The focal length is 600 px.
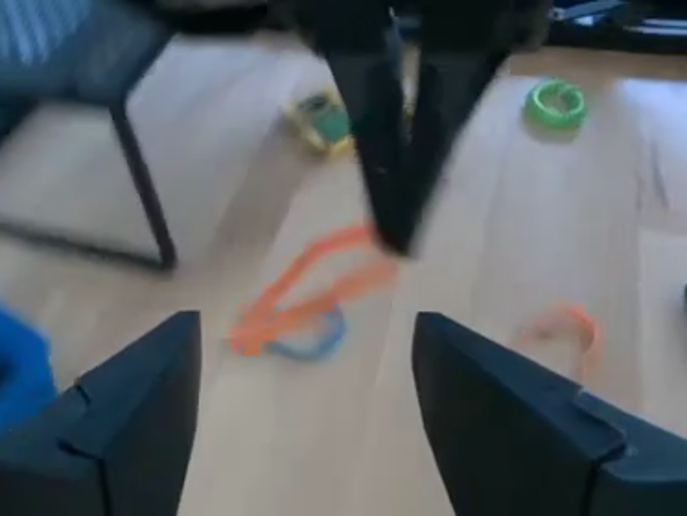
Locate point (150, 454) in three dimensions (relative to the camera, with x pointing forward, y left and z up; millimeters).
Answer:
(70, 24, -24)

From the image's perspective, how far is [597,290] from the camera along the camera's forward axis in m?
0.40

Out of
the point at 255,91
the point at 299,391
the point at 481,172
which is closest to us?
the point at 299,391

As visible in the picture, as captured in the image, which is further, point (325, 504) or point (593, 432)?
point (325, 504)

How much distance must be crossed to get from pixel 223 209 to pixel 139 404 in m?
0.40

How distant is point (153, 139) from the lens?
1.670 feet

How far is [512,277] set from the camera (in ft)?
1.34

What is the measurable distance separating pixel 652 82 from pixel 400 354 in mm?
338

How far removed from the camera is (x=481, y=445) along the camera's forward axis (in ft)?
0.28

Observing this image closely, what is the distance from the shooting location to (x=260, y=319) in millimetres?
391

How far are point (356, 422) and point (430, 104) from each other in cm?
23.1

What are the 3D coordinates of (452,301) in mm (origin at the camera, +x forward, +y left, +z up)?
(398, -67, -27)

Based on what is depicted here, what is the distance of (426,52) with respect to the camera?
0.16 m

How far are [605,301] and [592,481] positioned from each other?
36.1cm

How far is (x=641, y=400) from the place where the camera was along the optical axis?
0.36 meters

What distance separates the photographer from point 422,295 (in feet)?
1.32

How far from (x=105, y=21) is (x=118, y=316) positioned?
193 mm

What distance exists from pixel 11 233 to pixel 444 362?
449 millimetres

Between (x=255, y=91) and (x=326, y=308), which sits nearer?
(x=326, y=308)

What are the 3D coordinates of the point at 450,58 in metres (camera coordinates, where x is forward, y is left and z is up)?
(0.158, -0.027, 0.052)

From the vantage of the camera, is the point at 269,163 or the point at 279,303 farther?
the point at 269,163

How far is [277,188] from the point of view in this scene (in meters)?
0.47

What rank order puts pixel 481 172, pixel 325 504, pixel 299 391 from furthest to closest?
pixel 481 172 → pixel 299 391 → pixel 325 504
